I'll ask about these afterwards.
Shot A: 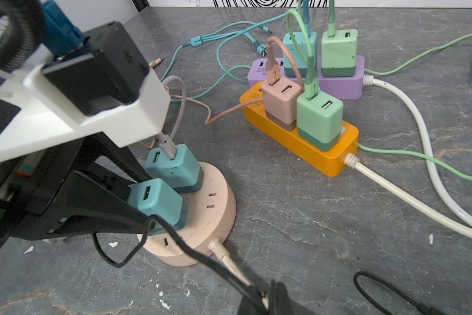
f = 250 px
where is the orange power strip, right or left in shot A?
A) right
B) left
A) right
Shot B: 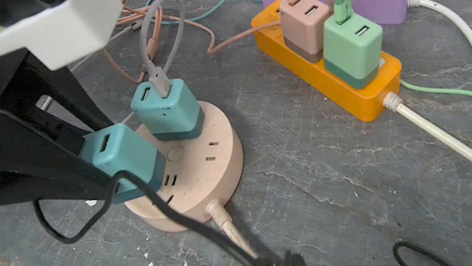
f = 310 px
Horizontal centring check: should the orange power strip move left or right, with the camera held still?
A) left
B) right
A) left
